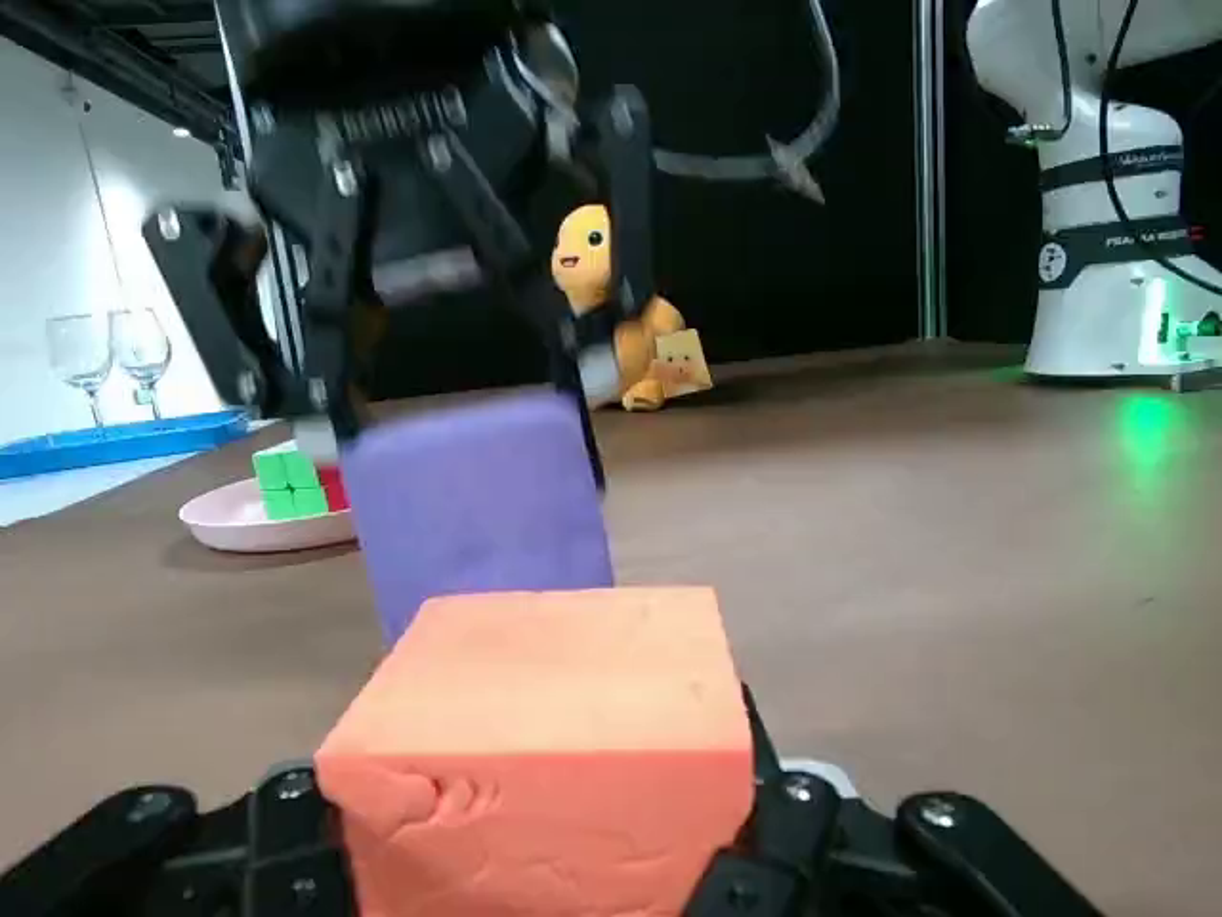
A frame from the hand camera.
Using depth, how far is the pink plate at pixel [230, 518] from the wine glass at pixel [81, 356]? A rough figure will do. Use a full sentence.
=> The distance from the pink plate at pixel [230, 518] to the wine glass at pixel [81, 356] is 0.82 m.
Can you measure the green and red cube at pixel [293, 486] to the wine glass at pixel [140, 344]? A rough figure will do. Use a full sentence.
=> The 3D distance between the green and red cube at pixel [293, 486] and the wine glass at pixel [140, 344] comes to 0.85 m.
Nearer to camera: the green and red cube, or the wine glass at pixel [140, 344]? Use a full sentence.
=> Of the green and red cube and the wine glass at pixel [140, 344], nearest the camera position is the green and red cube.
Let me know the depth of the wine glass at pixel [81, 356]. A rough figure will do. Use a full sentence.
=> Relative to the camera, the wine glass at pixel [81, 356] sits at a depth of 1.09 m.
